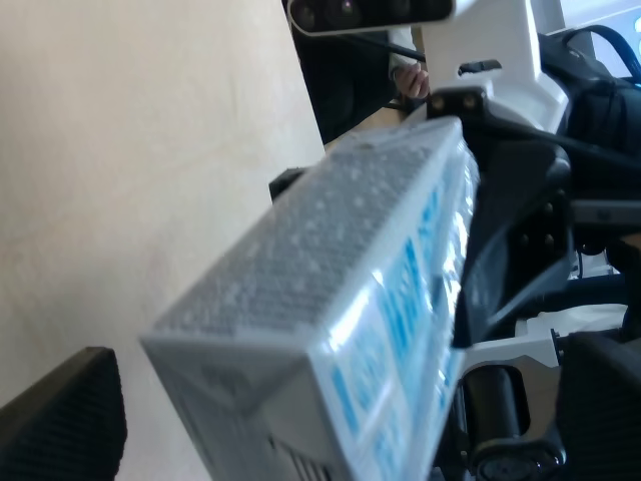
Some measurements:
1. Checking: how far is the surface at (89, 365) from my camera right now?
approx. 10.8 cm
2. Checking: how far is the surface at (604, 381) from my camera right now?
approx. 10.2 cm
3. Checking: how far is the surface at (102, 452) from my camera right now?
approx. 11.2 cm
4. Checking: how far is the surface at (38, 396) from my camera right now?
approx. 9.8 cm
5. Checking: how far is the surface at (45, 442) from my camera right now?
approx. 9.2 cm
